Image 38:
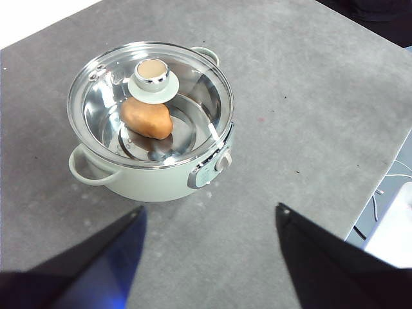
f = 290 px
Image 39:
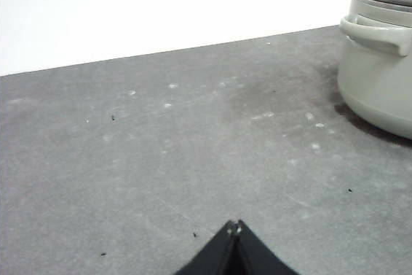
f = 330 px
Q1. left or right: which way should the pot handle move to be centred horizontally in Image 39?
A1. Left.

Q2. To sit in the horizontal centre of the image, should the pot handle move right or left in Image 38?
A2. Right.

